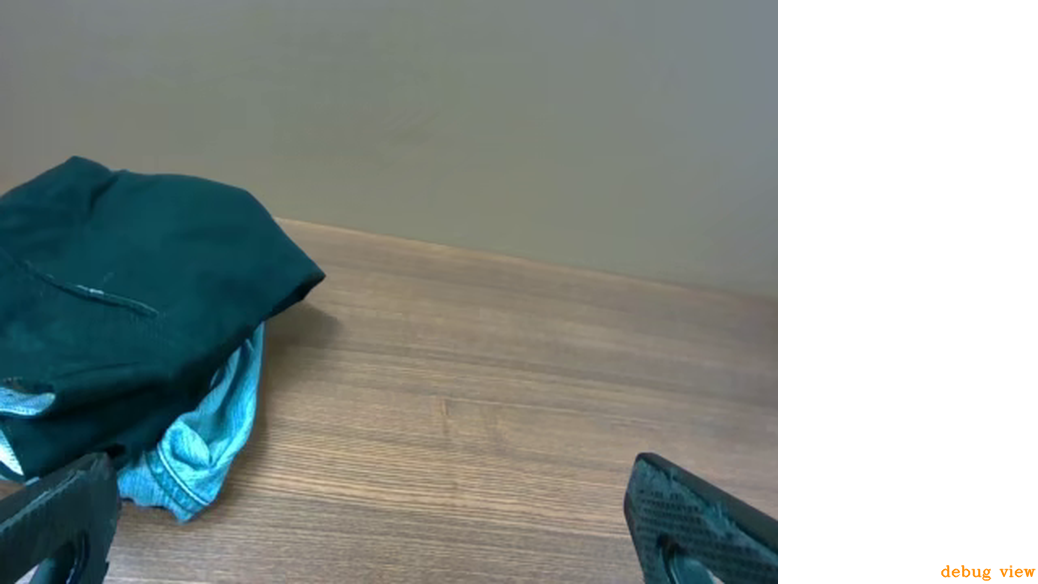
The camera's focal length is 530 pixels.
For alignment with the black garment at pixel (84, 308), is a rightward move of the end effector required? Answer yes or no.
No
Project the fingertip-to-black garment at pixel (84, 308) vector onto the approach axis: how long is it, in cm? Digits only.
21
